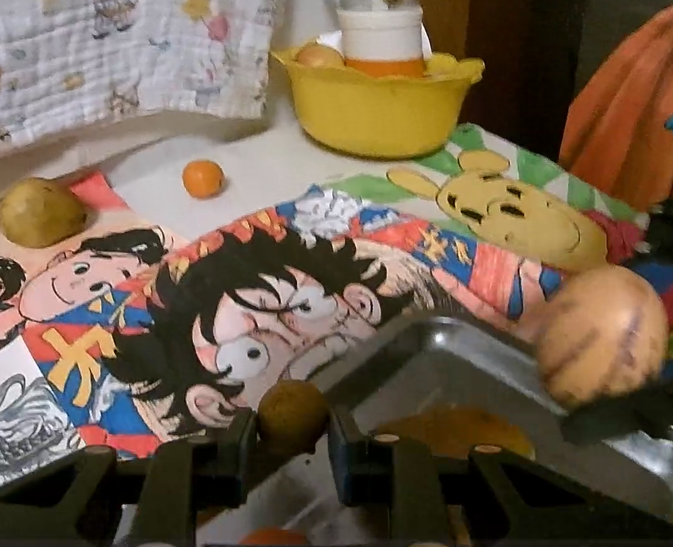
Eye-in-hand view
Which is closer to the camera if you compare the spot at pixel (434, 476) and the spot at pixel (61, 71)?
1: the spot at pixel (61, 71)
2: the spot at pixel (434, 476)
2: the spot at pixel (434, 476)
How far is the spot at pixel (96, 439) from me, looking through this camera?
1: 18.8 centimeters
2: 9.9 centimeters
1: 18.8 centimeters
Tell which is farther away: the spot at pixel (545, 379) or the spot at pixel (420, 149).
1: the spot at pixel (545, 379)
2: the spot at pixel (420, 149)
2: the spot at pixel (420, 149)
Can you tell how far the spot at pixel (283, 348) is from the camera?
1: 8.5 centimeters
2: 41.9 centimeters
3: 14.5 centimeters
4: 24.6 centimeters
4: 24.6 centimeters
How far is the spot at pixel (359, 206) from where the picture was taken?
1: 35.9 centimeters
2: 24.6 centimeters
1: 35.9 centimeters
